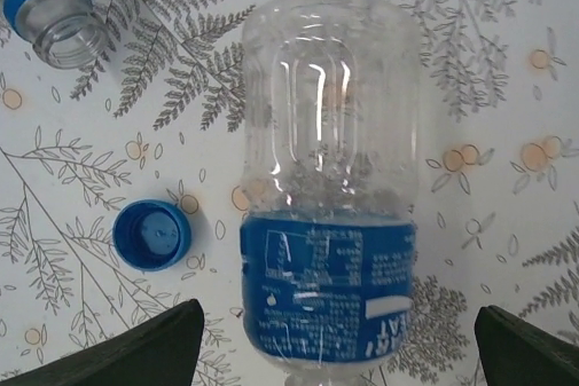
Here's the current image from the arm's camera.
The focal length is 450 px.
Q: How wide does the blue cap at (151, 231) measure (cm)? Format: JSON
A: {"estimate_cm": 3.2}
Q: Can you tell how far the blue cap at (151, 231) is from the camera (cm)? Format: JSON
A: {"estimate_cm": 20.3}
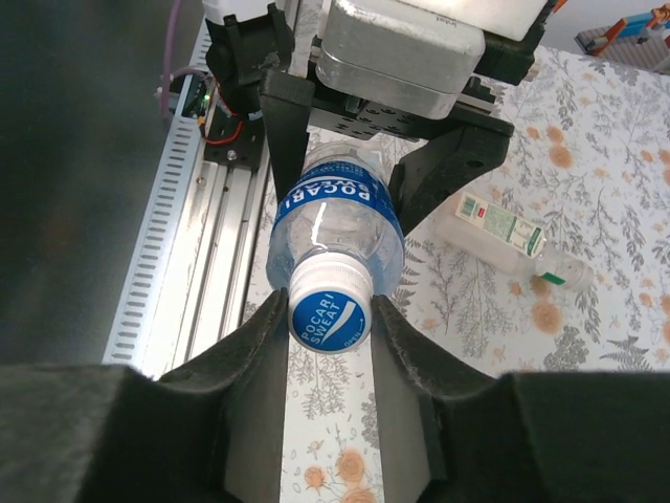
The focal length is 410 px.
Q: How wide does the white cap at (331, 288) measure (cm)? Format: JSON
A: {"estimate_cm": 2.6}
Q: Can you tell how far the white cap at (331, 288) is from the camera (cm)? Format: JSON
A: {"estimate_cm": 13.3}
